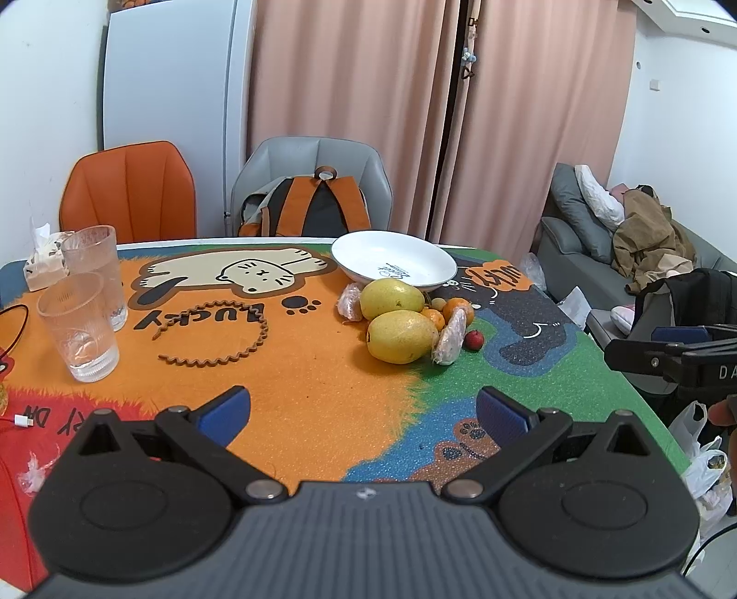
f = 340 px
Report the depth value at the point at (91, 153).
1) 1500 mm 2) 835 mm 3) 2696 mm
2
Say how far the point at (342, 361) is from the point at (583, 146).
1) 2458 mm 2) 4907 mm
1
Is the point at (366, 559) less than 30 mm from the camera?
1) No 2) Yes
1
